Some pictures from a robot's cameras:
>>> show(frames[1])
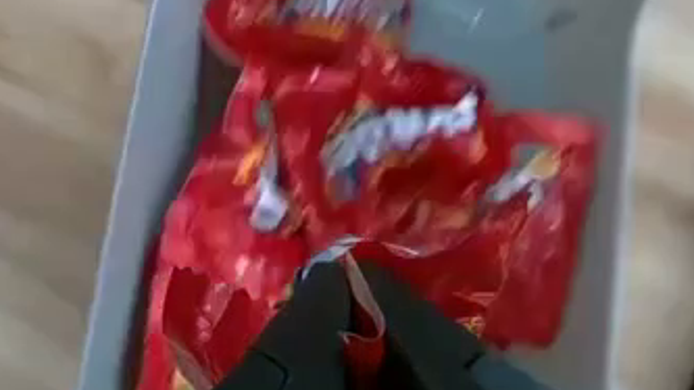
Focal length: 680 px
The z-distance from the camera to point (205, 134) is 22 cm.
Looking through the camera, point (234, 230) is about 19 cm away.
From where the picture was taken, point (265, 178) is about 20 cm away.
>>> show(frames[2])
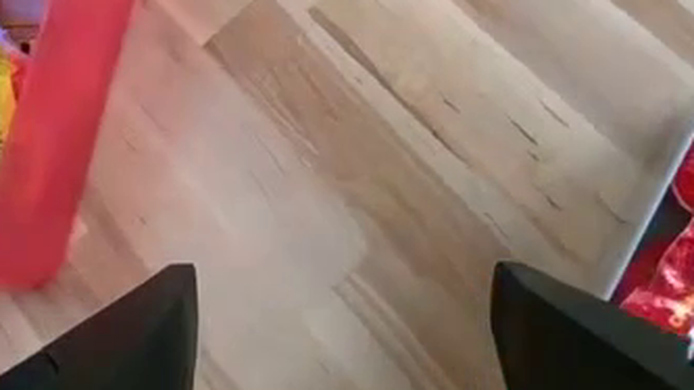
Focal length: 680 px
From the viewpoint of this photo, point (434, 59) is 28 cm away.
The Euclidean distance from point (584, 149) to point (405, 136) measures 7 cm.
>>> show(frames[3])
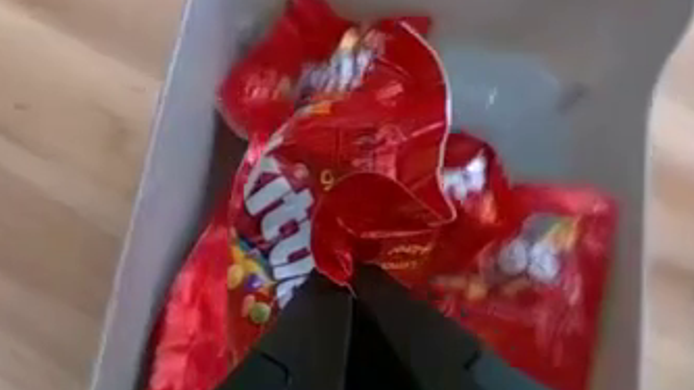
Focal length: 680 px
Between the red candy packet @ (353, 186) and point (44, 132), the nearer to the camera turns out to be the red candy packet @ (353, 186).
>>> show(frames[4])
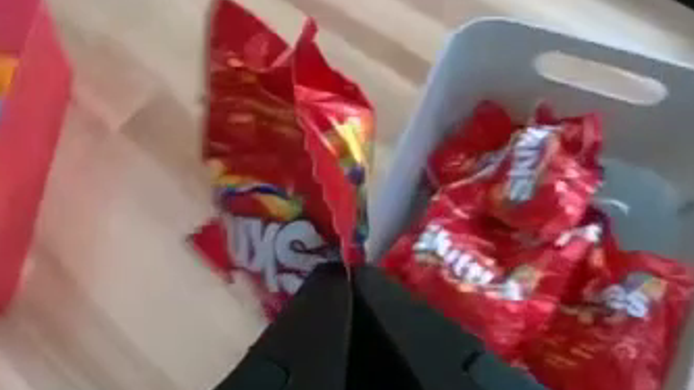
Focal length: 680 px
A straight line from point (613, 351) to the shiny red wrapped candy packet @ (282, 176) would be 21 cm long.
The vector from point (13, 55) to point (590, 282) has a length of 36 cm.
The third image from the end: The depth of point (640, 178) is 26 cm.
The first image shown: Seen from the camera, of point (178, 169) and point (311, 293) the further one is point (178, 169).
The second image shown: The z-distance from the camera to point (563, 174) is 27 cm.
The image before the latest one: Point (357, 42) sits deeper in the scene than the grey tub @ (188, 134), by 4 cm.
